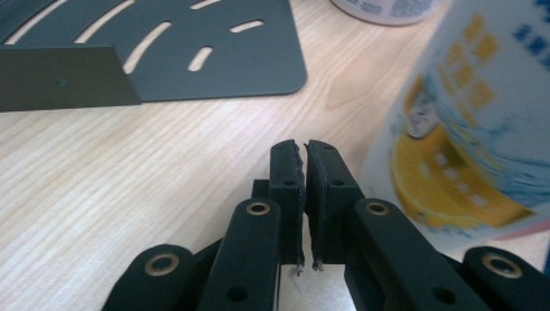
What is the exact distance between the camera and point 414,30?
21.1 centimetres

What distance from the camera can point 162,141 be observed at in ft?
0.488

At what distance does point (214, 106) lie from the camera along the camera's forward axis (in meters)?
0.163

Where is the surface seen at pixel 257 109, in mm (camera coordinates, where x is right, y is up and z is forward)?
(-9, 26, 163)

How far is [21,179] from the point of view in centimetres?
13.4

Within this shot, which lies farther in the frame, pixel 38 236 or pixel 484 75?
pixel 38 236

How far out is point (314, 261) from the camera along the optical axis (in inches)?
3.38

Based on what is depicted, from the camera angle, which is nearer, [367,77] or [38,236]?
[38,236]

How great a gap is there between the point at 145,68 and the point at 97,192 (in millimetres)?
83

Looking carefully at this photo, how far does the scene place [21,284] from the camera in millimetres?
111

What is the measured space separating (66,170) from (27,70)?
52 millimetres

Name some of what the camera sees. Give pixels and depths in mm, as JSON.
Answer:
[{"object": "bottle", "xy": [468, 130], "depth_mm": 69}]

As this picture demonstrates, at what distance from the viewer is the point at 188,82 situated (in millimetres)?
170

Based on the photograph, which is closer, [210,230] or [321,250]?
[321,250]

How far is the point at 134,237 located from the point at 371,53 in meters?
0.182

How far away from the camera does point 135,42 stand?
185mm

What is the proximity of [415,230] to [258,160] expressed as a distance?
0.303 feet

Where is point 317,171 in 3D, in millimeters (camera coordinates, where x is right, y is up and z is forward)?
(14, -5, 89)
